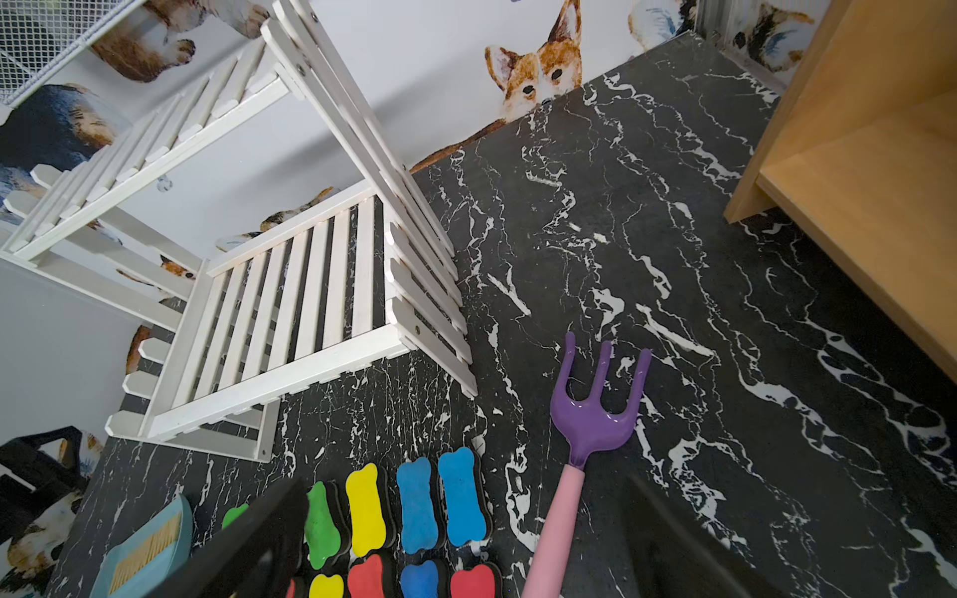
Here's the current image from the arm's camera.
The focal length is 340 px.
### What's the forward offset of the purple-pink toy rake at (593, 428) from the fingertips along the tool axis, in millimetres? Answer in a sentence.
The approach depth from the fingertips to the purple-pink toy rake at (593, 428) is about 152 mm.

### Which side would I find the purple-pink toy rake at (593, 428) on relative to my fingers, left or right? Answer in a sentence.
Horizontally, the purple-pink toy rake at (593, 428) is offset from the gripper to the right.

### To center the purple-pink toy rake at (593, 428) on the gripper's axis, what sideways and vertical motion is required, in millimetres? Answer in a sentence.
In the gripper's own frame, pointing the fingers straight at the purple-pink toy rake at (593, 428) calls for a shift of 110 mm to the right and 132 mm down.

